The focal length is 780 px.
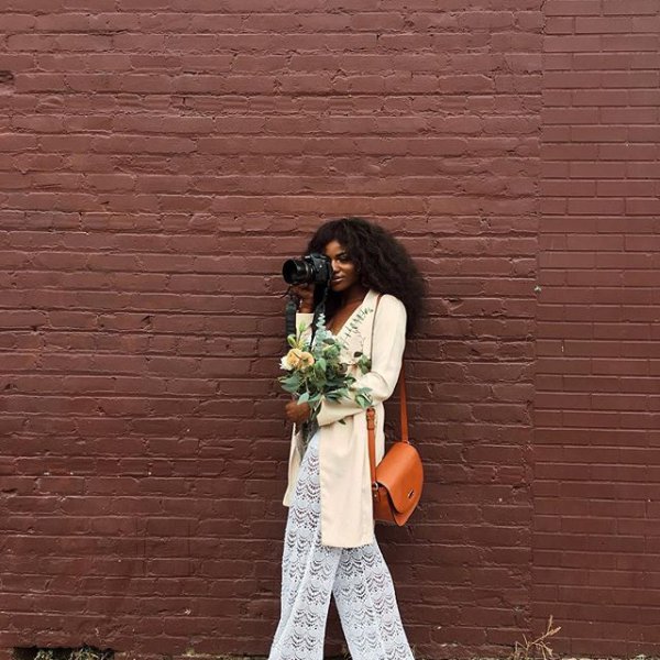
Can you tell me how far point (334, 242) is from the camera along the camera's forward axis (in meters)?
3.22

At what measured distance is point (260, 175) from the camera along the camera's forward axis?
11.8 feet

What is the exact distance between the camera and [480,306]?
3598mm

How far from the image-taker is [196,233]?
143 inches

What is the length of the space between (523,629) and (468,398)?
1133mm

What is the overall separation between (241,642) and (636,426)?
212cm

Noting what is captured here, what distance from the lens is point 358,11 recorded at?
3570 mm

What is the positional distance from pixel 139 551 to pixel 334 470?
1279 mm

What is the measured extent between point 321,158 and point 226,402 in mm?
1215

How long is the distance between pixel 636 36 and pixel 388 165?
1245 millimetres

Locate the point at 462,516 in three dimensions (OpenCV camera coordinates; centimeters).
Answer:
(62, 87, 366)

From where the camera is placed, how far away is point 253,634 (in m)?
3.74

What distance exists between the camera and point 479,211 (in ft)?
11.7

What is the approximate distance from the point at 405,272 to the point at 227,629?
1.93 m

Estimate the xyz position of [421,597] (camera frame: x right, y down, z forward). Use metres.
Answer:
(0.43, 1.27, 3.70)

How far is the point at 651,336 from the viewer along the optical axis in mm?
3551

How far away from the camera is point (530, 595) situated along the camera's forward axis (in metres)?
3.68

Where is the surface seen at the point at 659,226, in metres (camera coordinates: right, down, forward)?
(1.49, -0.47, 3.53)
